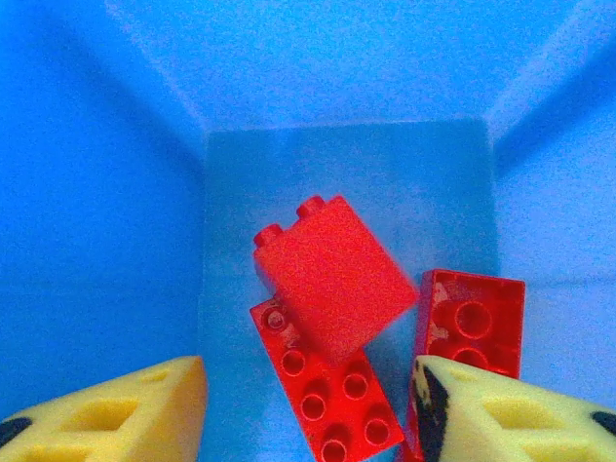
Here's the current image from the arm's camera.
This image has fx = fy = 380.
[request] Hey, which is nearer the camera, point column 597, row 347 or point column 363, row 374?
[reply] Point column 597, row 347
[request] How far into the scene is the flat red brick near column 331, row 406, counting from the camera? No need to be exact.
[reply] ~5 in
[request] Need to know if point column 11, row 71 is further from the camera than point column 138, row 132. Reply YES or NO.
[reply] NO
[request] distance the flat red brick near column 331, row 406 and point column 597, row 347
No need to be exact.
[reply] ~3 in
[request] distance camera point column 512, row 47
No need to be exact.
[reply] ~5 in
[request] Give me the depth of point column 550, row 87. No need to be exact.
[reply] ~5 in
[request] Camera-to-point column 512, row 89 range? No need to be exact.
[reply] ~5 in
